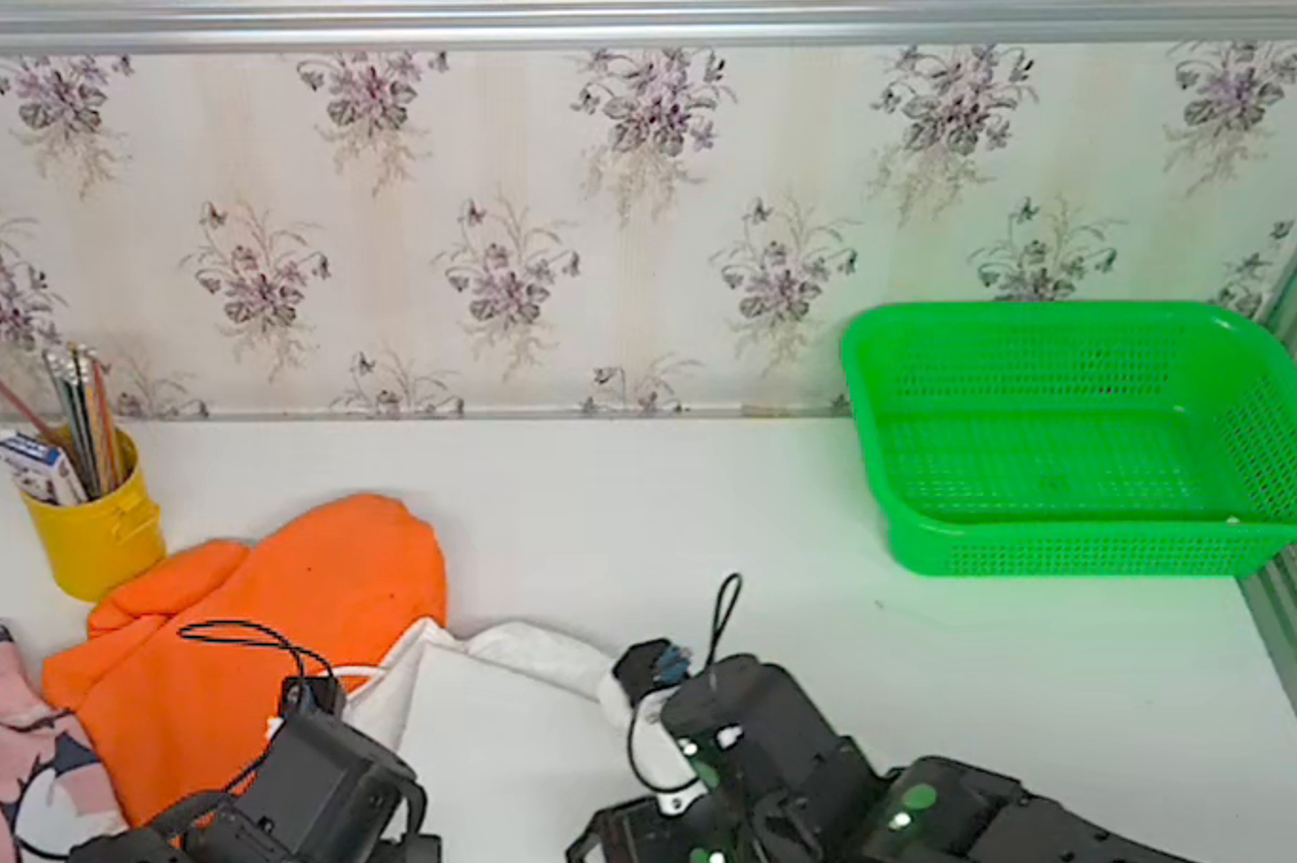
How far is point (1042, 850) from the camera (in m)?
0.569
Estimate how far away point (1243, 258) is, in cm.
116.6
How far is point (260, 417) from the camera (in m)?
1.252
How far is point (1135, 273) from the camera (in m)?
1.176
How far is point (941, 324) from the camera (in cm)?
118.7
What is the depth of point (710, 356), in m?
1.229
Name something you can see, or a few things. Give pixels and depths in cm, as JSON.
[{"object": "green plastic basket", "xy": [1004, 441], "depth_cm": 122.7}]
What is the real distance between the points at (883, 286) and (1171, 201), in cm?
23.3
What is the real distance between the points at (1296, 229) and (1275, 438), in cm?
17.1
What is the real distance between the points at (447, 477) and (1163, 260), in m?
0.642
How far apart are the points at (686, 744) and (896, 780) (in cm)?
9.7
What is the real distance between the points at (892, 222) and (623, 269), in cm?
22.3
